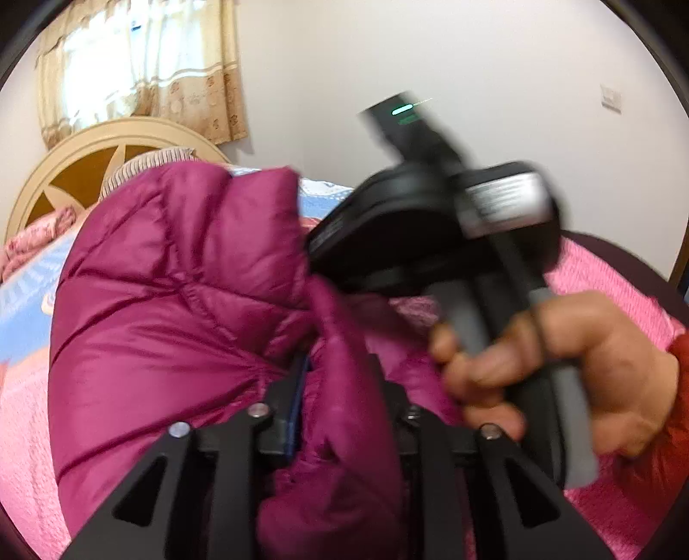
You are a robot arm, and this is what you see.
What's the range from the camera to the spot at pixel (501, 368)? 7.8cm
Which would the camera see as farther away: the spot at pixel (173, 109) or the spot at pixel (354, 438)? The spot at pixel (173, 109)
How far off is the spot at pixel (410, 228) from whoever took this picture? 8.4cm
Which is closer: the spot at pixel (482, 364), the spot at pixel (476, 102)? The spot at pixel (482, 364)
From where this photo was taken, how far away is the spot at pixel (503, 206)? 6.8cm
